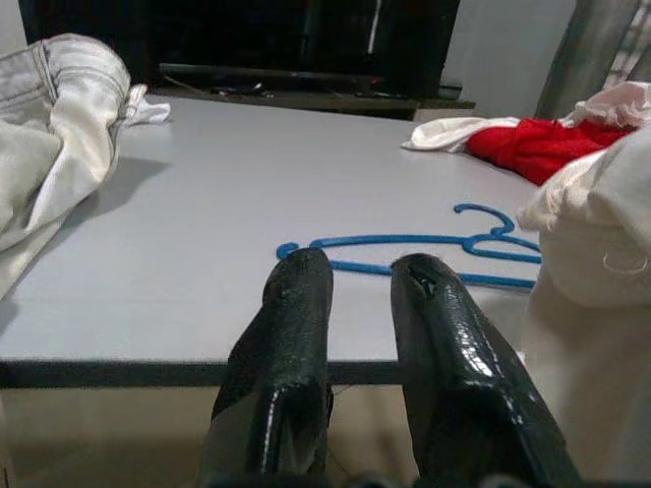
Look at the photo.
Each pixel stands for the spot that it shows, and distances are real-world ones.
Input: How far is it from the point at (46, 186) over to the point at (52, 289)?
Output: Just about 78 mm.
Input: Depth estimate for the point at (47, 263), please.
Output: Approximately 240 mm.
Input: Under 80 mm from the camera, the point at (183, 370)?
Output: no
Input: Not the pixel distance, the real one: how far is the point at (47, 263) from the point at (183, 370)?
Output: ~122 mm
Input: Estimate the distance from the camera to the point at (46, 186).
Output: Estimated at 258 mm.
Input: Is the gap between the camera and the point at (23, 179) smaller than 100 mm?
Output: no
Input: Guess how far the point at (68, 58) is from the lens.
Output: It's about 314 mm away.
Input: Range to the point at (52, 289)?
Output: That's 220 mm.
